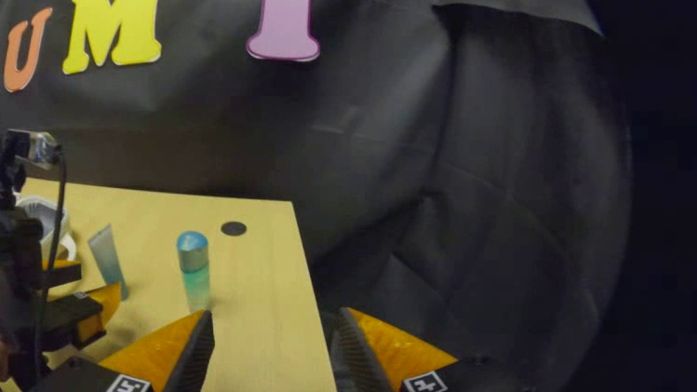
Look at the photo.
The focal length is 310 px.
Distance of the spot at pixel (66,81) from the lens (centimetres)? It's about 42.1 centimetres away.
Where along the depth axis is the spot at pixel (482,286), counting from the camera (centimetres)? 75.6 centimetres or so.
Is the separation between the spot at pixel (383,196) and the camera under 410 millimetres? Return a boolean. False
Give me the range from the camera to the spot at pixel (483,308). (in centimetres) Roughly 74.6 centimetres from the viewpoint.
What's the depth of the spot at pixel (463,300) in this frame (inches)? About 31.7 inches from the camera.
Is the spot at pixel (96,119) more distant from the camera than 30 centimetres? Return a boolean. True
